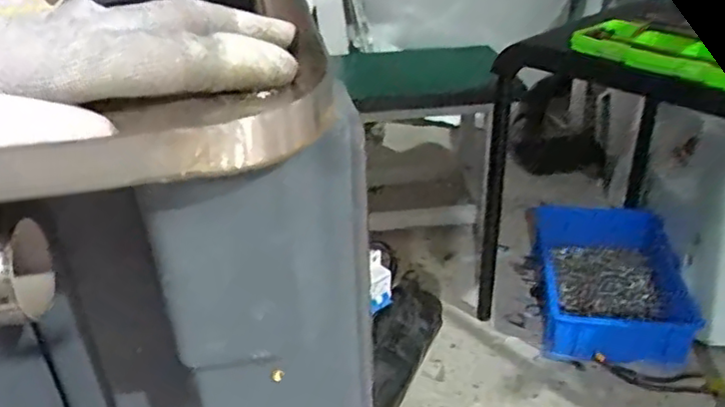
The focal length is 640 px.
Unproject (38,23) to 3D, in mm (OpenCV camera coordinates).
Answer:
(-99, -55, 194)

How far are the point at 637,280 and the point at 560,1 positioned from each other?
3.077 feet

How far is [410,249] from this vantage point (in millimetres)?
1152

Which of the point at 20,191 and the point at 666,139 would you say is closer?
the point at 20,191

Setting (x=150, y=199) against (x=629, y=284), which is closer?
(x=150, y=199)

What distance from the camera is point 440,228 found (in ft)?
3.799

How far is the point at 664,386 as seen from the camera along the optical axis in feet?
2.840

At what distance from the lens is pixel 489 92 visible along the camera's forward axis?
1011mm

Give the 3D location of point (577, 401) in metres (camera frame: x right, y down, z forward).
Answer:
(0.287, 0.264, 0.853)

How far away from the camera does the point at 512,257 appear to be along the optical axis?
1.104 metres

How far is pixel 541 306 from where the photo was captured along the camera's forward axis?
1.016 metres

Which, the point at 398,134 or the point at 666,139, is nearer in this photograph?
the point at 666,139

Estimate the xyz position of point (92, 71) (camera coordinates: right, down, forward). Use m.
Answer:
(-0.084, -0.041, 0.196)

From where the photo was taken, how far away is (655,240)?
103.4 cm

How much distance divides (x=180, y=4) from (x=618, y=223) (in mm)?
989

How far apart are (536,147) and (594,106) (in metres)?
0.152

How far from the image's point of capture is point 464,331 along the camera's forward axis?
96.4 centimetres

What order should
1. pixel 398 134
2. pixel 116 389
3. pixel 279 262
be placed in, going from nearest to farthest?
pixel 279 262, pixel 116 389, pixel 398 134

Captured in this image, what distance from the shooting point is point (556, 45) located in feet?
2.325

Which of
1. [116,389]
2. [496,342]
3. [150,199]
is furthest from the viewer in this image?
[496,342]

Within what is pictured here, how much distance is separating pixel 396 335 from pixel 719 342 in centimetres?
52.8

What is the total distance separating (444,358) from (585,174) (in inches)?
20.95

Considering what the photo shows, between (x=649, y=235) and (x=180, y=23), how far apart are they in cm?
98.3
